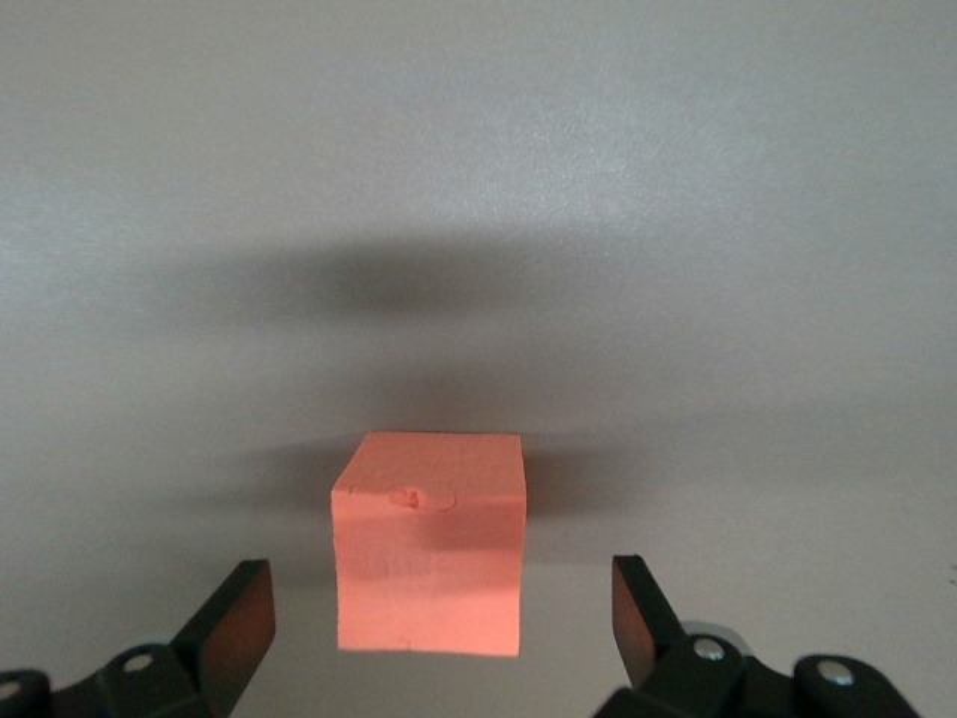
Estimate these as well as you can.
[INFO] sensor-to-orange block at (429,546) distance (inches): 7.0
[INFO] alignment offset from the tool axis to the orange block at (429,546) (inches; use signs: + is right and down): (-0.2, 0.0)
